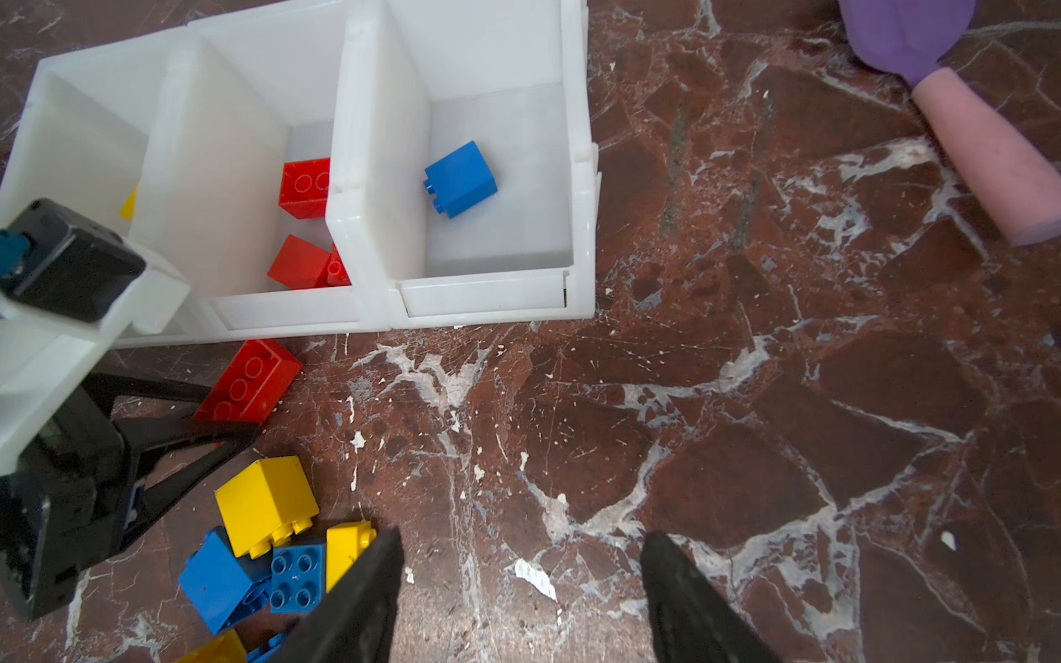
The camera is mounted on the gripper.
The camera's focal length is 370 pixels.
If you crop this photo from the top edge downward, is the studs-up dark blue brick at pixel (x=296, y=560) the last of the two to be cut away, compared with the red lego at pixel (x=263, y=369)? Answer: Yes
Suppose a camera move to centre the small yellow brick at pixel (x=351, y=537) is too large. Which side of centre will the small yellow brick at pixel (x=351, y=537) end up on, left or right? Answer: Right
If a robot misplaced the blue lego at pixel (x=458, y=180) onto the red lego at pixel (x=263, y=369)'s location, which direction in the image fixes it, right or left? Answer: Right
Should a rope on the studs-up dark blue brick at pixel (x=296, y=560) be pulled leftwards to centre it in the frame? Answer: No
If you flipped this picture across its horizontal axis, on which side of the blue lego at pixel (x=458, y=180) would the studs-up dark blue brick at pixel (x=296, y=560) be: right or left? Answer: Left
